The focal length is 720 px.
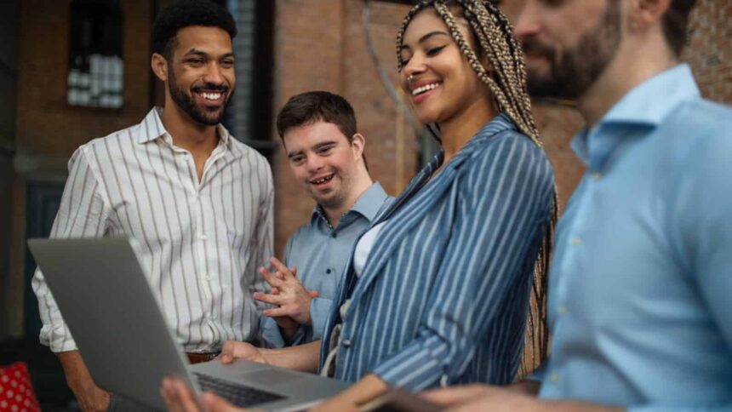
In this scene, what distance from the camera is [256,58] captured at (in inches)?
298

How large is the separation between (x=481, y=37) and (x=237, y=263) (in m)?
1.35

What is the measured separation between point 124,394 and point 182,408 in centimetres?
34

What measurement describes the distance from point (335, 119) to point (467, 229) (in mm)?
1351

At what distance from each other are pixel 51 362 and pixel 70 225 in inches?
291

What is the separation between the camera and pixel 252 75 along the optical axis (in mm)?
7516

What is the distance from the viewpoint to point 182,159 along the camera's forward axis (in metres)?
2.62

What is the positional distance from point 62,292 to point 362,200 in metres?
1.24

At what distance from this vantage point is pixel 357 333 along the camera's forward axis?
5.27 ft

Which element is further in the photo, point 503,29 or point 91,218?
point 91,218

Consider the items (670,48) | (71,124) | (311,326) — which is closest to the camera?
(670,48)

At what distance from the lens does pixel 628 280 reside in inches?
39.3

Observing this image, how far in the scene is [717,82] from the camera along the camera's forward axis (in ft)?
24.9

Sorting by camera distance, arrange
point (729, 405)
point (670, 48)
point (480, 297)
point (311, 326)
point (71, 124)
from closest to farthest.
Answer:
1. point (729, 405)
2. point (670, 48)
3. point (480, 297)
4. point (311, 326)
5. point (71, 124)

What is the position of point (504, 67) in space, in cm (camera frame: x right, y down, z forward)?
(32, -32, 166)

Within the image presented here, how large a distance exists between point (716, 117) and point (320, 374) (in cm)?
117

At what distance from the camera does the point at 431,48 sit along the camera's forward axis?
5.59ft

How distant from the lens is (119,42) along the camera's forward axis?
13758mm

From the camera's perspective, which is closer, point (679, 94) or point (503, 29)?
point (679, 94)

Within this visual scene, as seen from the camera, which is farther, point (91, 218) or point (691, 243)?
point (91, 218)

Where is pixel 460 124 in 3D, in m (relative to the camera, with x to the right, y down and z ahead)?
(0.23, -0.19, 1.71)

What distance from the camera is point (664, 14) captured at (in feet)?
3.69

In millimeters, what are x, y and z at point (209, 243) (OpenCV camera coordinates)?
(-557, 132, 2576)
